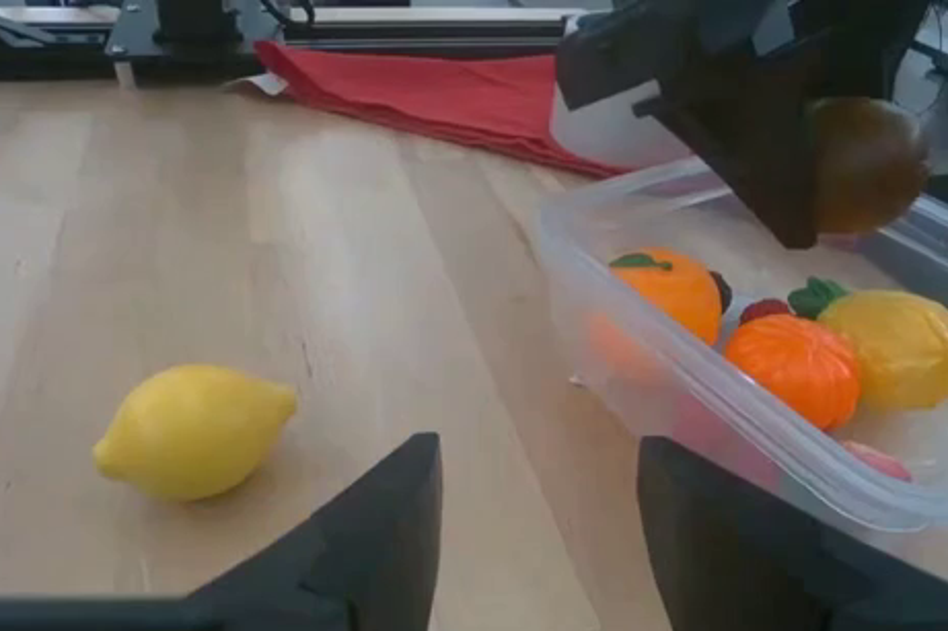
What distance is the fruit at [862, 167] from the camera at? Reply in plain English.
Along the camera's viewing axis, the fruit at [862, 167] is 23.5 centimetres out.
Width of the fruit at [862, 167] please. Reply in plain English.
The width of the fruit at [862, 167] is 3.9 centimetres.
